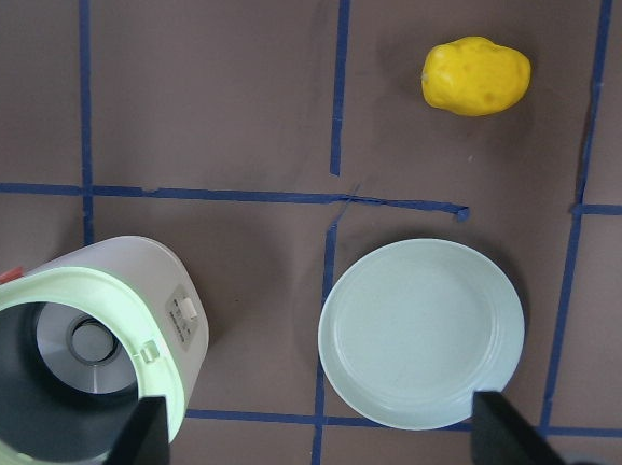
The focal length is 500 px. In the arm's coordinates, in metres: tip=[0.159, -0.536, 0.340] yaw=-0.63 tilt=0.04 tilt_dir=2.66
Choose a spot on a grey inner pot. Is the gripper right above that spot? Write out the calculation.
Grey inner pot: pixel (55, 422)
Spot straight below the gripper: (305, 240)
Gap right in the picture: about -0.221 m
Gap up in the picture: about -0.141 m
Picture right, in the arm's axes = (cos(yaw), sin(yaw)) = (cos(-0.63), sin(-0.63)) = (0.808, -0.589)
Picture up, in the arm's axes = (-sin(yaw), cos(yaw)) = (0.589, 0.808)
Move = gap right * picture right + gap up * picture up = -0.221 * (0.808, -0.589) + (-0.141) * (0.589, 0.808) = (-0.262, 0.016) m
Target = tip + move = (0.159, -0.536) + (-0.262, 0.016) = (-0.103, -0.520) m
Distance to move = sqrt((-0.262)^2 + 0.016^2) = 0.262 m
Lined up (within 0.02 m)? 0.262 >= 0.02, so no
